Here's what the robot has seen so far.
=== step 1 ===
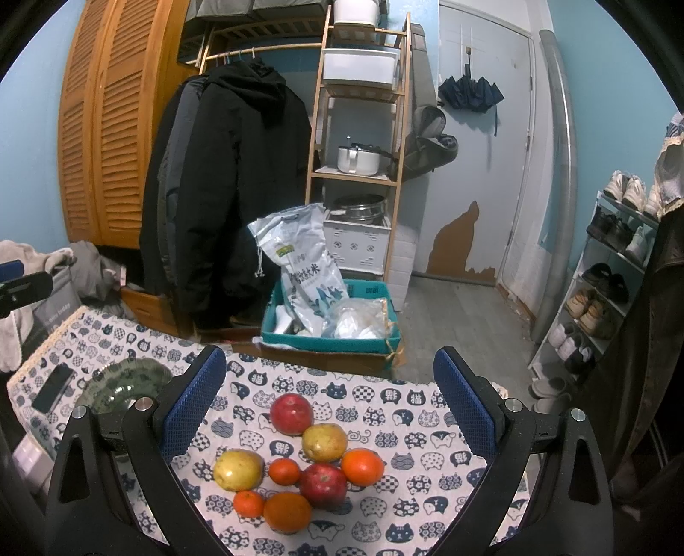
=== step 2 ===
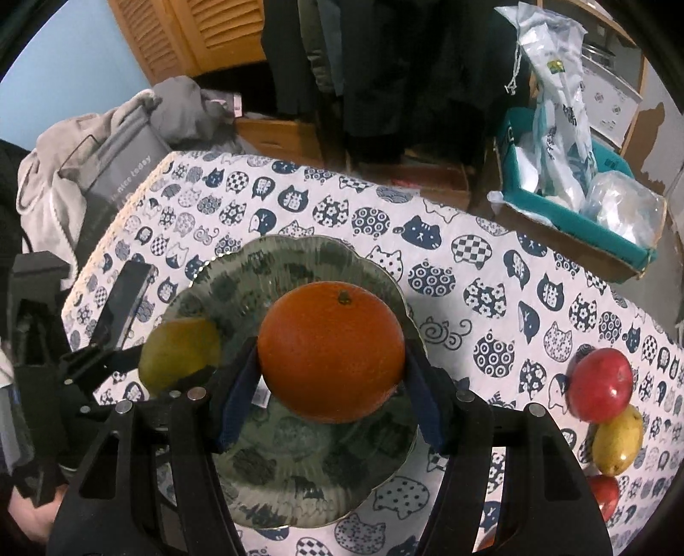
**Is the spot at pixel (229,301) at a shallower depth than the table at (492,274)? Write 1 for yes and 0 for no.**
0

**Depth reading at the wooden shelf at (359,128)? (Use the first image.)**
97.7 cm

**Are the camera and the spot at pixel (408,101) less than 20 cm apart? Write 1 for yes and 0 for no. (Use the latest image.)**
0

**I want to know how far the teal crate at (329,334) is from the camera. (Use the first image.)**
67.6 cm

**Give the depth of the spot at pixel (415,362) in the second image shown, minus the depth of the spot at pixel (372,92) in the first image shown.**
-66.2 cm

